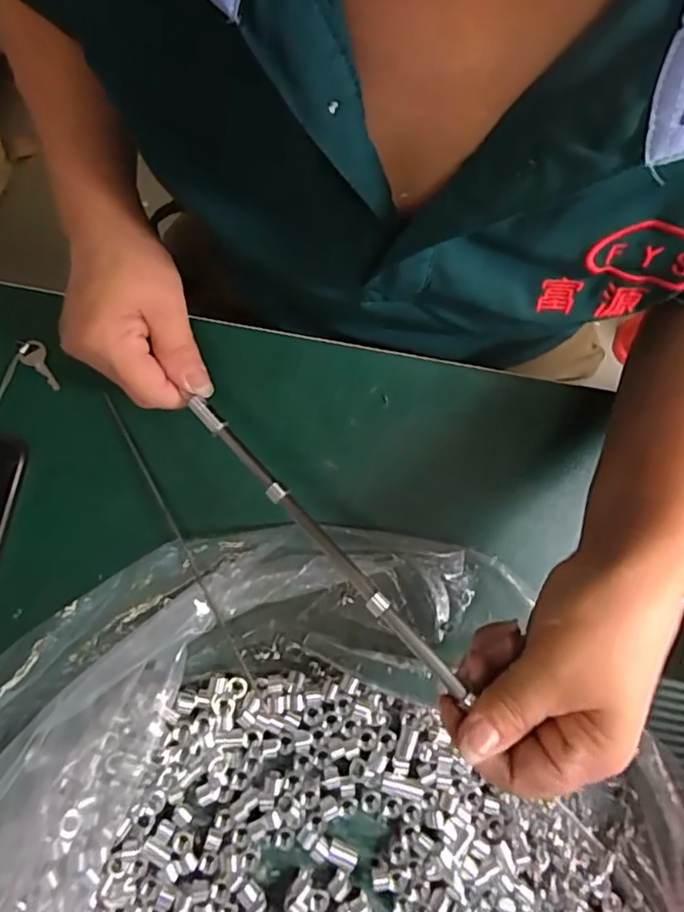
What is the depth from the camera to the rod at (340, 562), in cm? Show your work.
Opposite edges: (192, 396), (466, 704)
Physical span across the view: about 21.8 cm
Span in the image = sqrt((466 - 192)^2 + (704 - 396)^2) = 412 px
Focal length: about 560 px
Distance from the camera = focal length * physical span / span in the image = 560 * 21.8 / 412 = 29.6 cm
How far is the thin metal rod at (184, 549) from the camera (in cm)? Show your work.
Opposite edges: (108, 393), (249, 687)
Physical span across the view: about 20.7 cm
Span in the image = sqrt((249 - 108)^2 + (687 - 393)^2) = 326 px
Distance from the camera = focal length * physical span / span in the image = 560 * 20.7 / 326 = 35.6 cm
